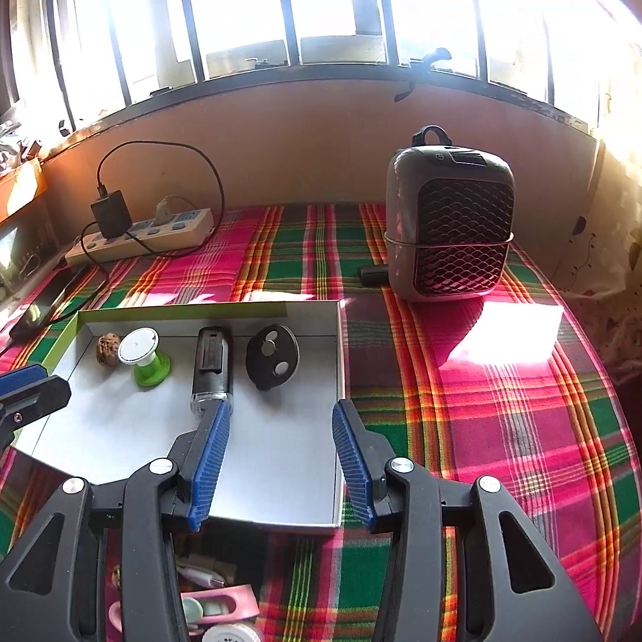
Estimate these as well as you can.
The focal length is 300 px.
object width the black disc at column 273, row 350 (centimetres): 4
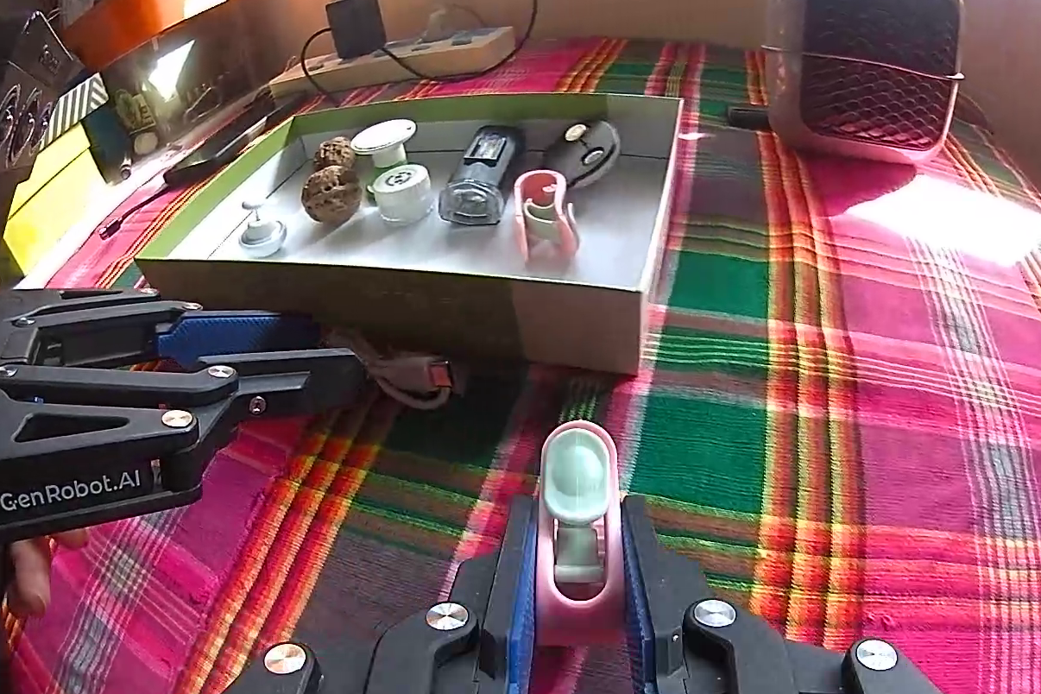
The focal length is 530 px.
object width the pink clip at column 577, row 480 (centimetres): 2
